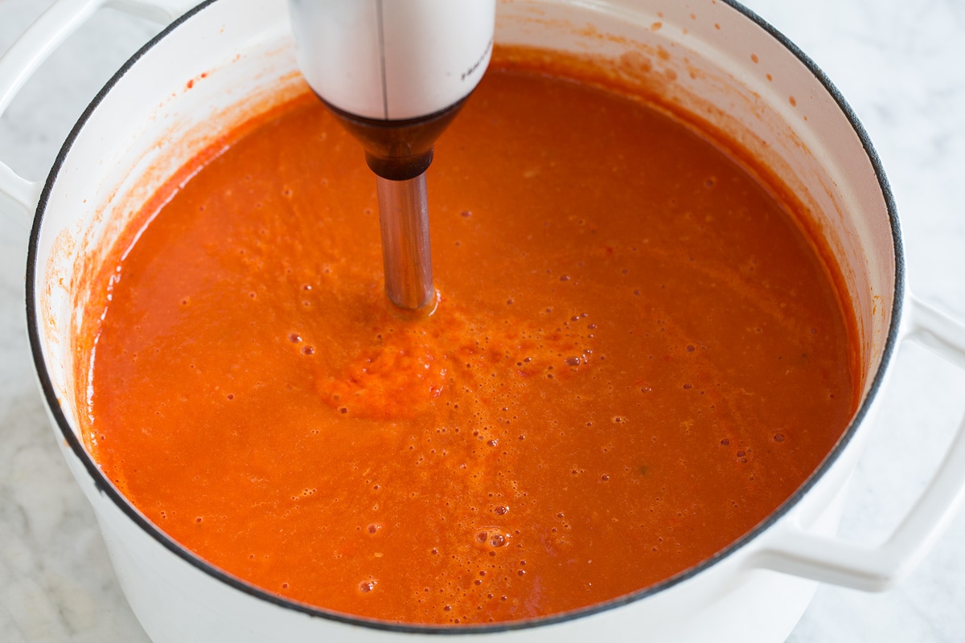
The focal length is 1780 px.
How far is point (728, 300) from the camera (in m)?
0.653
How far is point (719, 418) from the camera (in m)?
0.622
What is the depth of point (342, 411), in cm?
62.3
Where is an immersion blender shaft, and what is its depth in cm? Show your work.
Pixel: (405, 241)
Edge pixels: (400, 182), (411, 309)
Span in the image = sqrt((411 - 400)^2 + (309 - 182)^2) = 127 px
True span ≈ 4.5 cm
Depth = focal length * true span / span in the image = 1780 * 4.5 / 127 = 63.1 cm
